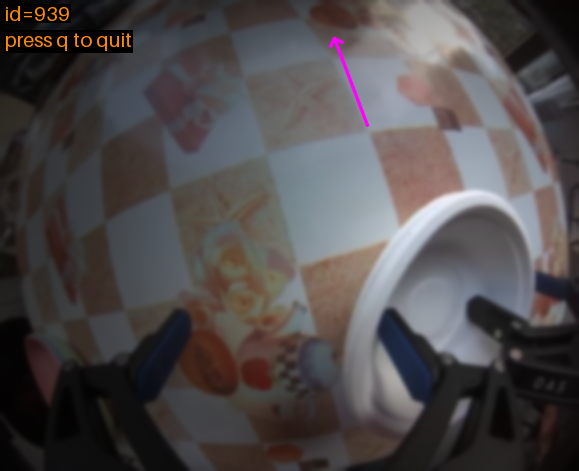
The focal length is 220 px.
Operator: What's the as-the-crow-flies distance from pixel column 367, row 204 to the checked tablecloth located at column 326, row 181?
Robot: roughly 2.7 cm
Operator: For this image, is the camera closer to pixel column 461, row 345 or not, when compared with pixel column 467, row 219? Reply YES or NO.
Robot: NO
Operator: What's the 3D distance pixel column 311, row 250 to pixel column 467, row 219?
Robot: roughly 8.6 cm
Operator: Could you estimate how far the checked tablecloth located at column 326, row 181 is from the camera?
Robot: roughly 11.8 cm
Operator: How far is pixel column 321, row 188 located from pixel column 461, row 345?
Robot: roughly 14.1 cm
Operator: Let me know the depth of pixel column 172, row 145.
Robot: roughly 12.1 cm
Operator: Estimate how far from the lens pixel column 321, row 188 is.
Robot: roughly 11.9 cm
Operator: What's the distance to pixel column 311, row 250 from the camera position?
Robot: roughly 12.0 cm
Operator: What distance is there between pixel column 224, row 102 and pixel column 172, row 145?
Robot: roughly 4.3 cm
